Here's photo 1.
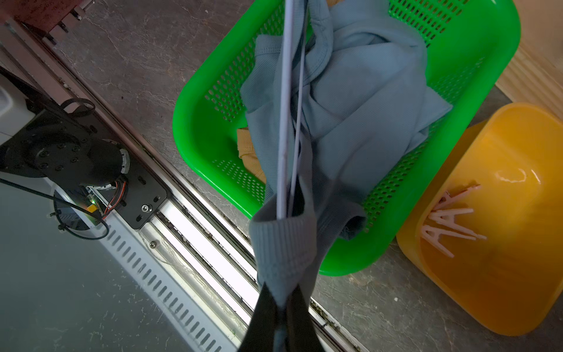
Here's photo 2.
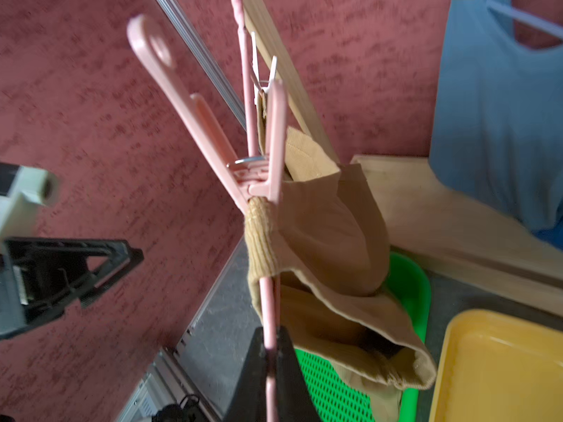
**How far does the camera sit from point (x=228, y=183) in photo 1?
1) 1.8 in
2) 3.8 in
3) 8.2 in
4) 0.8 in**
3

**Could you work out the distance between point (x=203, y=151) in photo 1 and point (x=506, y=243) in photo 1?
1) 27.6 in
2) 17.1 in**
2

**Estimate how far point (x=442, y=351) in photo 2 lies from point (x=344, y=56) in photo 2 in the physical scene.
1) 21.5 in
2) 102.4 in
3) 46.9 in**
1

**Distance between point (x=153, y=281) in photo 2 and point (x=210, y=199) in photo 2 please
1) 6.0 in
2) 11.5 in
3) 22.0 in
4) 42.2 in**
2

